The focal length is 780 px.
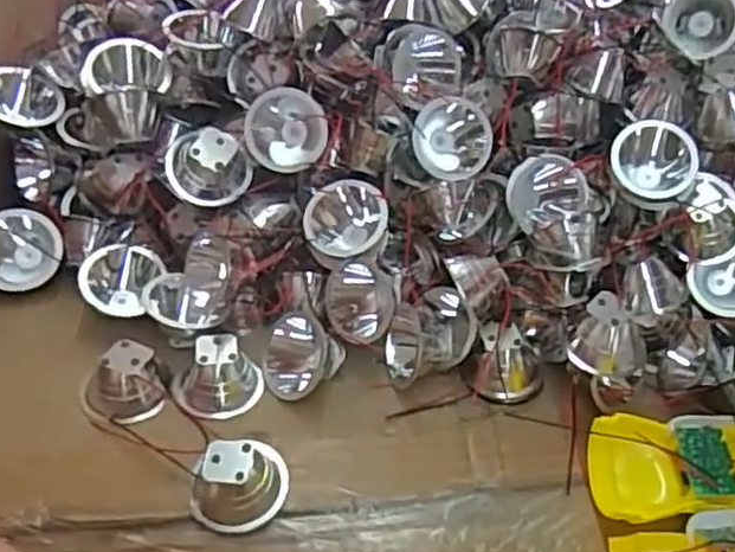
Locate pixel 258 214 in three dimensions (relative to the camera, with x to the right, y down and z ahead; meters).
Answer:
(-0.055, -0.032, 0.423)

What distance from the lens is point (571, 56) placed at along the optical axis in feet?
1.343

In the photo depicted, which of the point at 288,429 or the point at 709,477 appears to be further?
the point at 288,429

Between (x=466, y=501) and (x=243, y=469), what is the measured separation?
103 millimetres

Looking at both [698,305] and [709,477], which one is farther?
[698,305]

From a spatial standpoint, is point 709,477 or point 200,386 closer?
point 709,477

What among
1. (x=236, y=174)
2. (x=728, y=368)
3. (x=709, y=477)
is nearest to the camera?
(x=709, y=477)

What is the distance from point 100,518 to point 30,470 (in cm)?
3.8

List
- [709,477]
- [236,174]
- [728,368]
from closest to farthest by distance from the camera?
1. [709,477]
2. [728,368]
3. [236,174]

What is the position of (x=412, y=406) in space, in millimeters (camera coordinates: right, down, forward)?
(25, 67, 400)

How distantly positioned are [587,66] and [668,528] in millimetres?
237

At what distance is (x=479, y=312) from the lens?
395 millimetres

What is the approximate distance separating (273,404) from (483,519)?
117 millimetres

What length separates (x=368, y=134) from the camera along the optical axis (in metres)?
0.399

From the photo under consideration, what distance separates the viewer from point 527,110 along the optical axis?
1.363 ft

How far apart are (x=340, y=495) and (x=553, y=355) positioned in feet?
0.447

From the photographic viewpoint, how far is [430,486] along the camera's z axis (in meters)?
0.366

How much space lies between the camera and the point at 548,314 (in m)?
0.399

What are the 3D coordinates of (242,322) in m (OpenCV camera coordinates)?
(-0.065, 0.025, 0.430)

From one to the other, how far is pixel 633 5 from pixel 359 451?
295 millimetres

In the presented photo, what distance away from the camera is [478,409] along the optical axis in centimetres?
39.9

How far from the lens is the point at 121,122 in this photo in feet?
1.358

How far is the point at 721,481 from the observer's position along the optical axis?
337 mm
